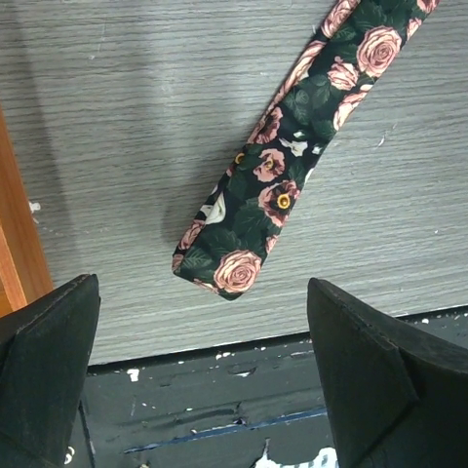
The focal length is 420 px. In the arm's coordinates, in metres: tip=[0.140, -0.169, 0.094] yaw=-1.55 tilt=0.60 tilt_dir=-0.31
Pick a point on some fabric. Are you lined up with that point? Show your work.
Fabric: at (368, 28)
Where the gripper would land if lowered vertically: (170, 223)
Error right in the image ≈ 0.095 m
Error up in the image ≈ 0.096 m
Image right, in the arm's axes = (cos(yaw), sin(yaw)) = (cos(-1.55), sin(-1.55)) = (0.021, -1.000)
Image up, in the arm's axes = (-sin(yaw), cos(yaw)) = (1.000, 0.021)
Move = error right × image right + error up × image up = 0.095 × (0.021, -1.000) + 0.096 × (1.000, 0.021) = (0.098, -0.093) m
Target = tip + move = (0.140, -0.169) + (0.098, -0.093) = (0.238, -0.262) m
Distance to move = √(0.098² + (-0.093)²) = 0.135 m
Lined up (within 0.02 m)? 0.135 ≥ 0.02, so no
